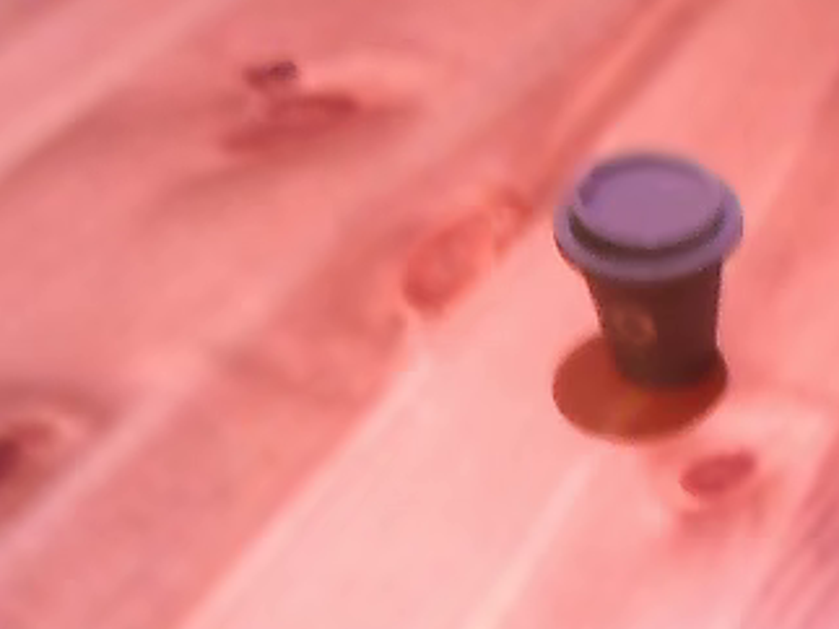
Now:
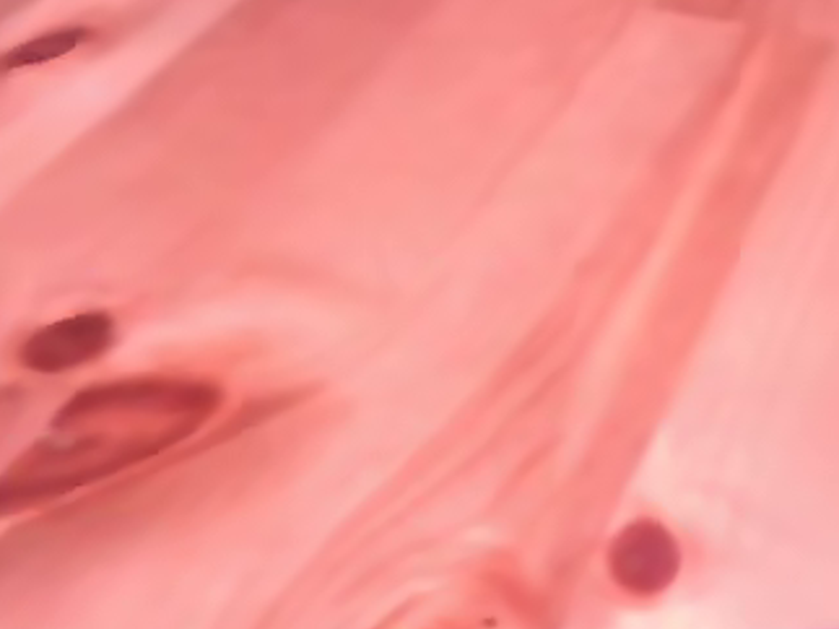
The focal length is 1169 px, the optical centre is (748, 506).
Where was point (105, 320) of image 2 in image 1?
[292, 65]
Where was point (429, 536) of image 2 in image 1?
[469, 176]
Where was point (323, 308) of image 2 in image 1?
[420, 65]
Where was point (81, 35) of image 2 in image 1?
out of view
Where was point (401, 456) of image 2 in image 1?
[458, 139]
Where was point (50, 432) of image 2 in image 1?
[262, 119]
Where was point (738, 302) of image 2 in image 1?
[670, 75]
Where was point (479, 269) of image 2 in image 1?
[516, 50]
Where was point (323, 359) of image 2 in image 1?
[418, 91]
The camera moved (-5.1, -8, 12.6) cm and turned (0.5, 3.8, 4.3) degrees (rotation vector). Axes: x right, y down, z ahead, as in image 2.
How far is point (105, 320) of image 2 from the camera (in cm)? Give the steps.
Same point in image 1: (292, 65)
Lens distortion: small
With the camera's turn undone = (292, 65) rotated by (-0.5, -3.8, -4.3) degrees = (169, 103)
Disparity in y = 103 - 320 = -217 px
Pixels from centre = 103 - 506 = -403 px
Depth = (focal length * move down - pixels from centre * move ahead) / disparity = (1169 * (-8) - (-403) * 12.6) / (-217) = (-9352 - (-5077.8)) / (-217) = -4274.2 / (-217) = 19.7 cm
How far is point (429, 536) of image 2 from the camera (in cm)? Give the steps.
Same point in image 1: (469, 176)
Lens distortion: small
With the camera's turn undone = (469, 176) rotated by (-0.5, -3.8, -4.3) degrees = (362, 206)
Disparity in y = 206 - 536 = -330 px
Pixels from centre = 206 - 506 = -300 px
Depth = (focal length * move down - pixels from centre * move ahead) / disparity = (1169 * (-8) - (-300) * 12.6) / (-330) = (-9352 - (-3780)) / (-330) = -5572 / (-330) = 16.9 cm
